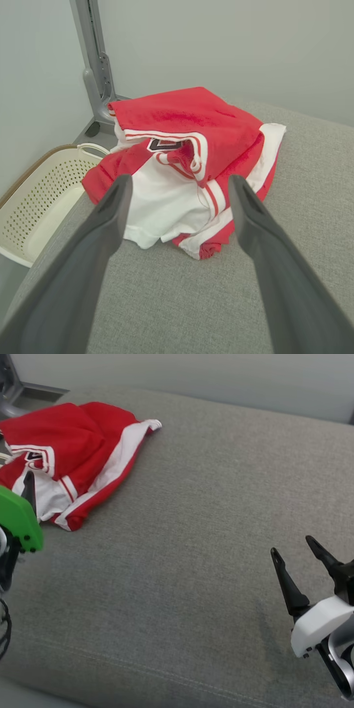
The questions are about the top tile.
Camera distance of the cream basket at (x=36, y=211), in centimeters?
60.5 cm
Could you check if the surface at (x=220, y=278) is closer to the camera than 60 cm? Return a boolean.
true
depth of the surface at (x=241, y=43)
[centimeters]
63.2 cm
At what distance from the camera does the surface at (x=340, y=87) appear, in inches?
24.6 in
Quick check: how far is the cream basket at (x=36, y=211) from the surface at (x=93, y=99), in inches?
16.1 in
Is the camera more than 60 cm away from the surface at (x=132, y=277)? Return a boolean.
false
